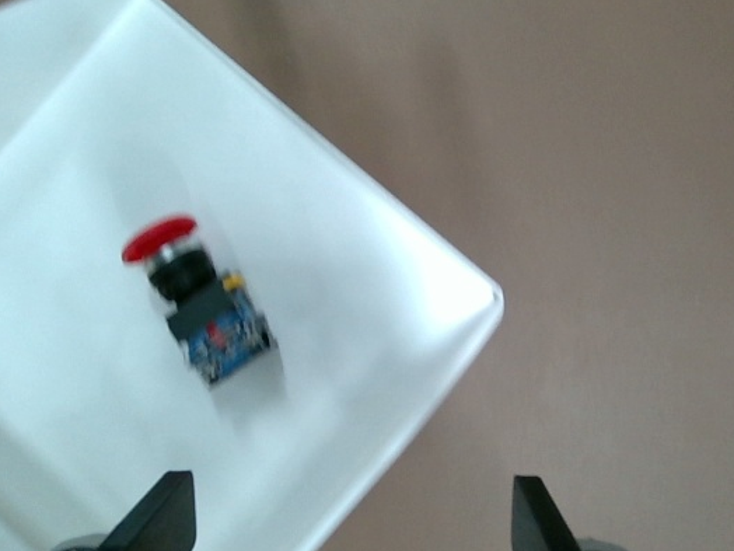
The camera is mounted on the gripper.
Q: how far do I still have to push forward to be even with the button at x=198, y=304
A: 3.8in
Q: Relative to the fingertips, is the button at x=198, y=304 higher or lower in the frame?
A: Higher
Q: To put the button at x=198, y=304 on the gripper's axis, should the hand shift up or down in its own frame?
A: Up
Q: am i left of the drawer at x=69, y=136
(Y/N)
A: N
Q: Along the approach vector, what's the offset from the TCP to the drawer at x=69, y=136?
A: 5.5in
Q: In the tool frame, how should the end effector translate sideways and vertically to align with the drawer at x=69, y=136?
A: 6.3in left, then 5.0in up
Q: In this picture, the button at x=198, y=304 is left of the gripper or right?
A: Left
